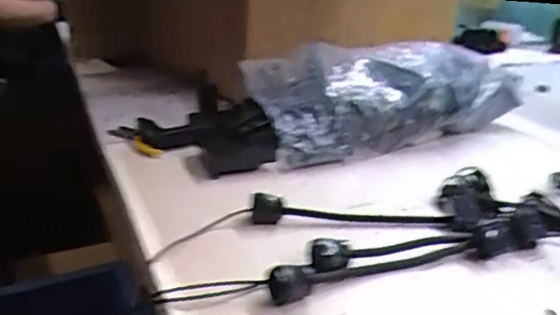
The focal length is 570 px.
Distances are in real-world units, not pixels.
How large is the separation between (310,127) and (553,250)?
284 mm

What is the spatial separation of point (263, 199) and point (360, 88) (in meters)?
0.238

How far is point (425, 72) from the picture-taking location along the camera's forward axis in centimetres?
73.6

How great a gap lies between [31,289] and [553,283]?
70.7 centimetres

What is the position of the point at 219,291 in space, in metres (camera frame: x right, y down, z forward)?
(-0.046, 0.102, 0.439)

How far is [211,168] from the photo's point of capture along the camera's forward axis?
2.424ft

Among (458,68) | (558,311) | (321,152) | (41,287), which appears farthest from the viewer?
(41,287)

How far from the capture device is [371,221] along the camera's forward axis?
21.88 inches

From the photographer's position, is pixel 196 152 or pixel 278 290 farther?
pixel 196 152

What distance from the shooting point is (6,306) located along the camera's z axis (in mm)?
825

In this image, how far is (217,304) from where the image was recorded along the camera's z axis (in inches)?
17.05

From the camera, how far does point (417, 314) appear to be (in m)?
0.431

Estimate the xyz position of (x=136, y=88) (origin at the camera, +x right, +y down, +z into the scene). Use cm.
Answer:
(-25.0, -12.0, 99.9)

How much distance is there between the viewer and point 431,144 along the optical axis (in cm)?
76.1

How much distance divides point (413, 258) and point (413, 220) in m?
0.073

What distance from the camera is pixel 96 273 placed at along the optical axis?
881 mm

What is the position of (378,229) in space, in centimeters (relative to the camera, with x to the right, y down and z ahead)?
(9.4, 6.8, 54.6)

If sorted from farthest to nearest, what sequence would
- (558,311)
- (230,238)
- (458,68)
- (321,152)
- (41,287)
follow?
(41,287) → (458,68) → (321,152) → (230,238) → (558,311)

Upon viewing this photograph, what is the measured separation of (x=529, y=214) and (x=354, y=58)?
1.102 feet

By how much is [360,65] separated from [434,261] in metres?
0.338

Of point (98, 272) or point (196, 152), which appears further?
point (98, 272)

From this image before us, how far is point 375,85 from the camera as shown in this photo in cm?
71.8

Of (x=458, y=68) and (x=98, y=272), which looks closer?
(x=458, y=68)
